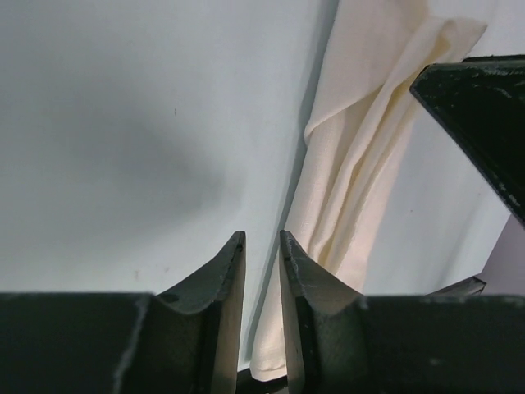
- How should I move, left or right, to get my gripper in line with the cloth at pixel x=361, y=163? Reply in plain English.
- right
